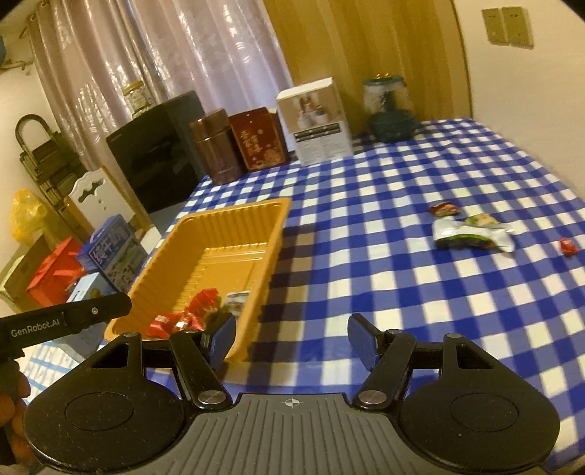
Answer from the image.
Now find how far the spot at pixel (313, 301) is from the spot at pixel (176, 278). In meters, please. Roughly 0.233 meters.
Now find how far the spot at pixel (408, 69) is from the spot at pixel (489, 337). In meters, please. Roughly 0.695 meters.
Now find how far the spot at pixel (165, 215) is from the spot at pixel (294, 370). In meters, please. Roughly 0.974 meters.
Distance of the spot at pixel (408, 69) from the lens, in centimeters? Roughly 56.9 centimeters.
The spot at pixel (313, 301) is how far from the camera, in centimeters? Roughly 33.2 centimeters.
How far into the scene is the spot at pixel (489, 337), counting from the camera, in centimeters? Roughly 21.0 centimeters.
